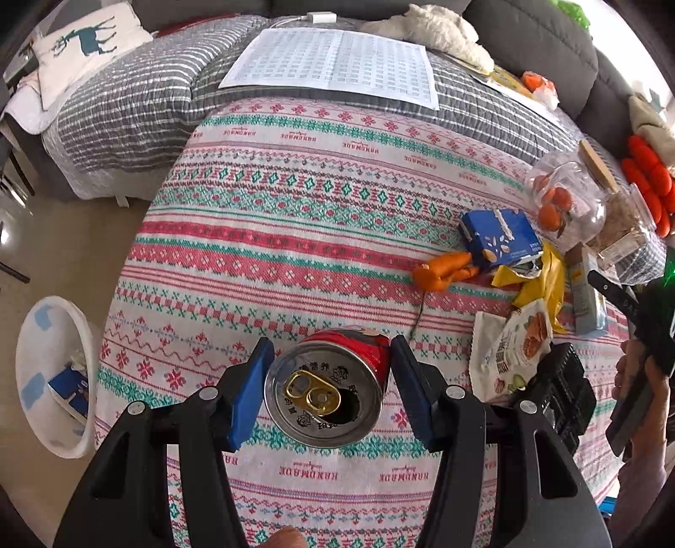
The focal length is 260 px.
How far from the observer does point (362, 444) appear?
0.157 meters

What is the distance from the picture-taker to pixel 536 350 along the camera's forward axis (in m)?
0.178

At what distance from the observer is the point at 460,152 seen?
279mm

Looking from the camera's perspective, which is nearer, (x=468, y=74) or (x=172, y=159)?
(x=468, y=74)

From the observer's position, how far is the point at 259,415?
0.518 ft

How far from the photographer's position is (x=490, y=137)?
300 millimetres

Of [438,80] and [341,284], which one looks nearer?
[341,284]

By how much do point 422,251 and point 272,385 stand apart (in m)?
0.178

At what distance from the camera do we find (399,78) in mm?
271

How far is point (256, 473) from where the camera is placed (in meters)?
0.139

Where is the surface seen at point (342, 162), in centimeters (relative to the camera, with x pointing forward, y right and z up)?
(25.2, 1.1, 12.2)

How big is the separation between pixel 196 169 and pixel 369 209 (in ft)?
0.614

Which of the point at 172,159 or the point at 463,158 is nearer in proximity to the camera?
the point at 463,158

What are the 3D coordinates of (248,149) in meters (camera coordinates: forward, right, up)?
(0.247, -0.091, 0.142)

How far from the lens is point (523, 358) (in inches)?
7.13

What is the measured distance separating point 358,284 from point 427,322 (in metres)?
0.064

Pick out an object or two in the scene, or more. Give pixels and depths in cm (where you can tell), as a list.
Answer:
- white bin (55, 380)
- blue carton (500, 240): 21.1 cm
- red drink can (325, 392): 9.0 cm
- orange wrapper (443, 272): 19.9 cm
- yellow wrapper (540, 283): 20.3 cm
- snack bag (515, 350): 18.6 cm

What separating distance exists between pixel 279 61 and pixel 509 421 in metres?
0.432
